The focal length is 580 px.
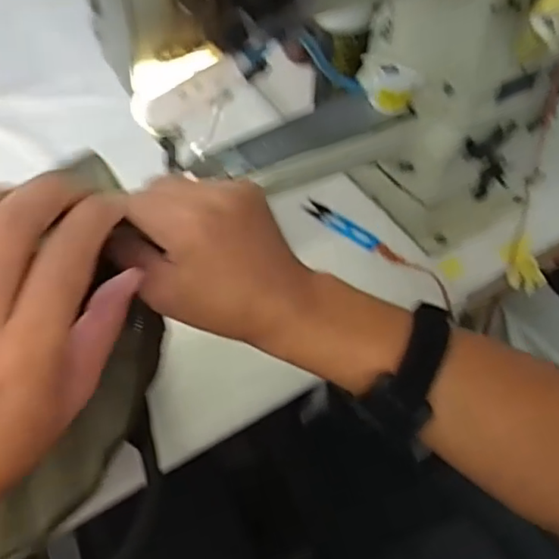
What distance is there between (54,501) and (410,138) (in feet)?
1.393

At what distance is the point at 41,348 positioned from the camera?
0.239m

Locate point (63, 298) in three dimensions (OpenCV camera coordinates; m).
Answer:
(-0.089, 0.008, 0.243)

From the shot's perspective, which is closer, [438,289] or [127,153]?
[438,289]

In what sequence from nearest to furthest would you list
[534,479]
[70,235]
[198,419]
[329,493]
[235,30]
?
[70,235] → [534,479] → [235,30] → [198,419] → [329,493]

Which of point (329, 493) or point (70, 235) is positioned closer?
point (70, 235)

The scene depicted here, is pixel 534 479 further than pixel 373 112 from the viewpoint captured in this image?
No

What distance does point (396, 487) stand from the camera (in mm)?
554

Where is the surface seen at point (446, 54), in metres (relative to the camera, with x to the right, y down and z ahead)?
(0.150, -0.202, 0.514)

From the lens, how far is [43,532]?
1.257 feet

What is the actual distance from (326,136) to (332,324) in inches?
9.77

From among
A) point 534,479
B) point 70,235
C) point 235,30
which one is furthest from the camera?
point 235,30

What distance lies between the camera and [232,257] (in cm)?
31.1

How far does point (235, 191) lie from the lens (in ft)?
1.034

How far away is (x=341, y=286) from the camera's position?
1.134ft

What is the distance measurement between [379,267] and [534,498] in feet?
1.044

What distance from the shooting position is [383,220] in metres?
0.643

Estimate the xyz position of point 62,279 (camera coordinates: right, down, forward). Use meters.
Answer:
(-0.089, 0.000, 0.244)

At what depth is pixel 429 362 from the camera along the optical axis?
316 millimetres

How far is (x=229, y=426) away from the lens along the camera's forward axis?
0.498m

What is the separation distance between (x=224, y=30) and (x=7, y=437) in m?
0.258

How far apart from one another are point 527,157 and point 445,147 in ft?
0.442

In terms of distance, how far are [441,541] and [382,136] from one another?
14.69 inches
